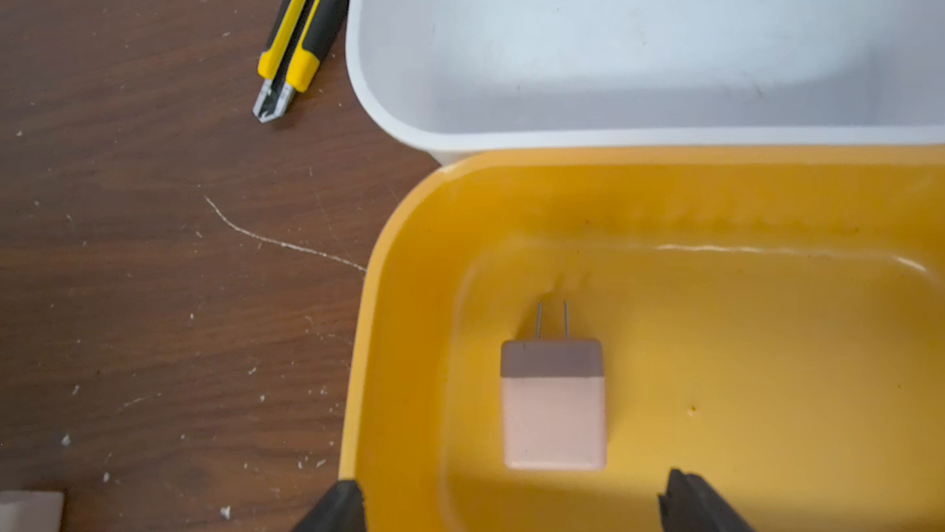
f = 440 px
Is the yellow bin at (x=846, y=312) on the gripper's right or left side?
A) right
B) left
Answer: A)
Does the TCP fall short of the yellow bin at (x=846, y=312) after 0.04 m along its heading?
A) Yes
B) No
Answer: A)
